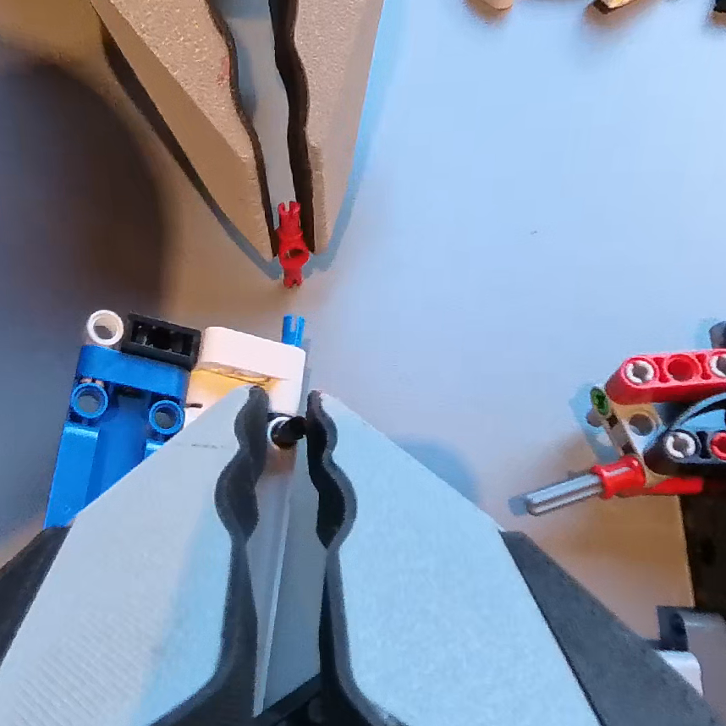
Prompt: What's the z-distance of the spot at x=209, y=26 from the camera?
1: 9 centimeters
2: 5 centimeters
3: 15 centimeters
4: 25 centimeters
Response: 3

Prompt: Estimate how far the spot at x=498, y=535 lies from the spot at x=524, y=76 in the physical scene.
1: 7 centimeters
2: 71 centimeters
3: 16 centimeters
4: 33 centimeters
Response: 3

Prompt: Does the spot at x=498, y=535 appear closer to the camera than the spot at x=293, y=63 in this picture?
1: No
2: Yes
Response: 2

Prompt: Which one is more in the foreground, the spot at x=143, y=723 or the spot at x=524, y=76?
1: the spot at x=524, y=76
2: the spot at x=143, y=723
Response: 2

